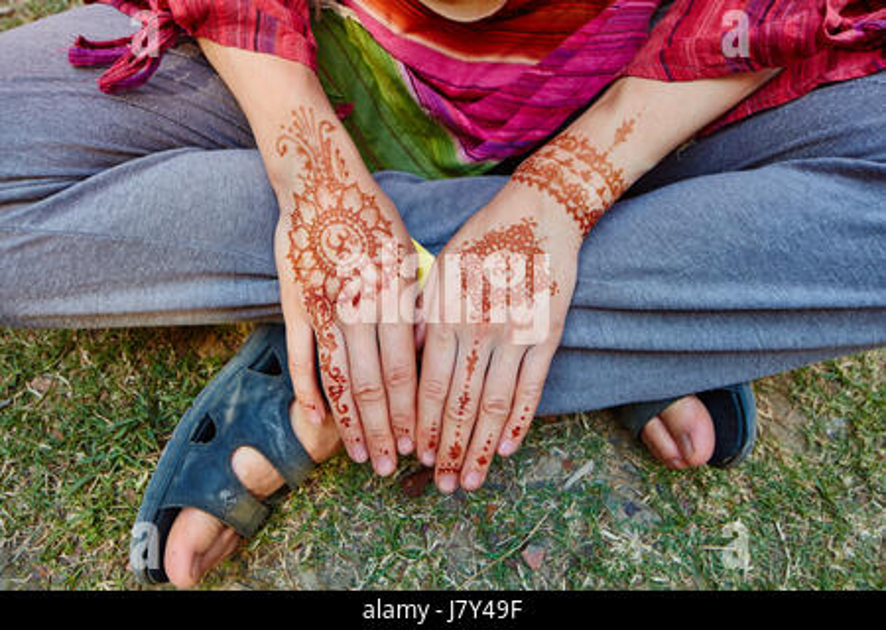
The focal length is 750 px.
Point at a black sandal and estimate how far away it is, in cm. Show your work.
Location: (215, 447)
Edge pixels: (140, 579), (284, 331)
Size in the image = √((284 - 140)² + (579 - 331)²) = 287 px
Physical size ≈ 19.0 cm
Distance = focal length × physical size / size in the image = 750 × 19.0 / 287 = 49.7 cm
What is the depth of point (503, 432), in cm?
45.2
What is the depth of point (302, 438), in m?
0.495
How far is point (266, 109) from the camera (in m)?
0.451
